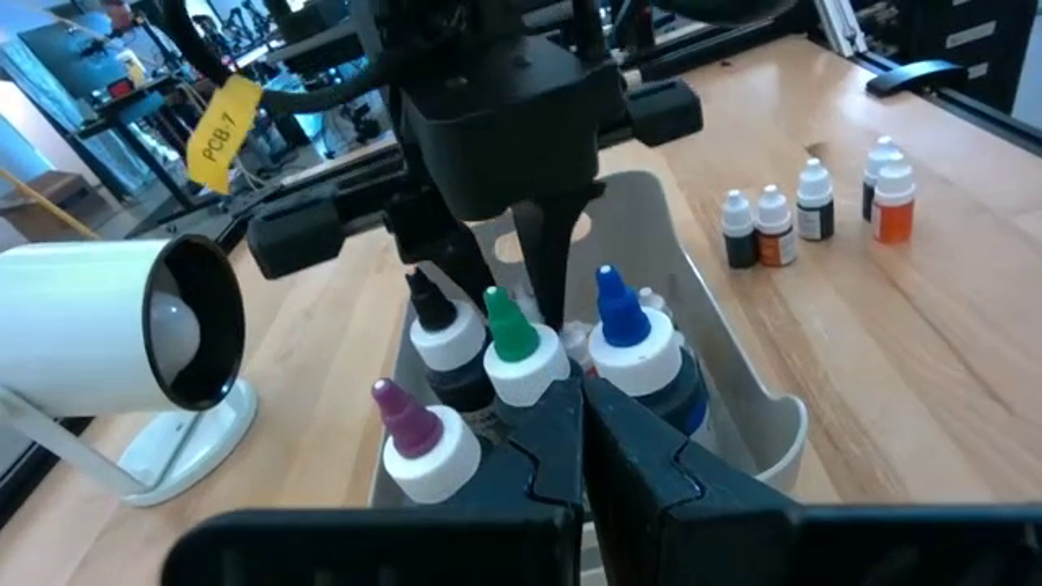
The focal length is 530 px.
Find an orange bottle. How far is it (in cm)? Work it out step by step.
Pixel: (896, 186)
Edges: (890, 243), (898, 153)
Size in the image = √((898 − 890)² + (243 − 153)²) = 90 px
Real size ≈ 4.9 cm
Depth = focal length × real size / size in the image = 530 × 4.9 / 90 = 28.9 cm
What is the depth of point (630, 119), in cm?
20.0
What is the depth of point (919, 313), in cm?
25.0
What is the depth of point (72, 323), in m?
0.271
